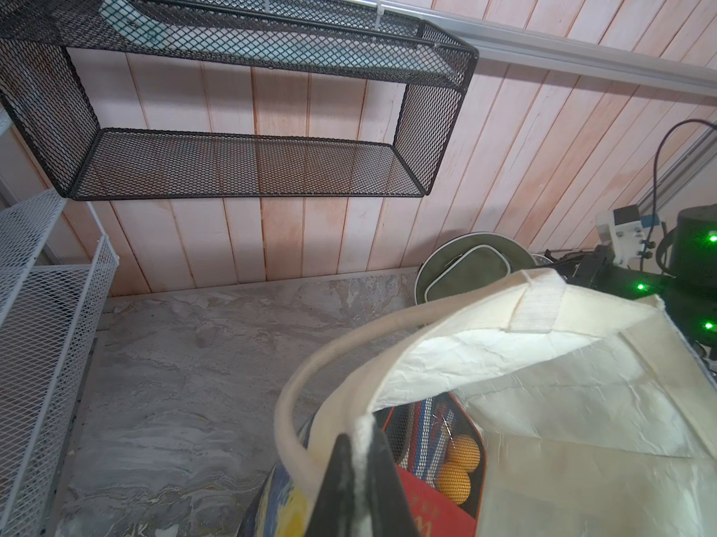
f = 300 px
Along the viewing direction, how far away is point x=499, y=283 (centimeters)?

15.7

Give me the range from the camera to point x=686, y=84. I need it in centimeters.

48.2

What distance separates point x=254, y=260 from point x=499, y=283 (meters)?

0.443

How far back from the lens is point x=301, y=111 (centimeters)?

38.2

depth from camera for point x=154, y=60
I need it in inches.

12.3

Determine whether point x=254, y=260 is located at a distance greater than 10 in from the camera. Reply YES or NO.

YES

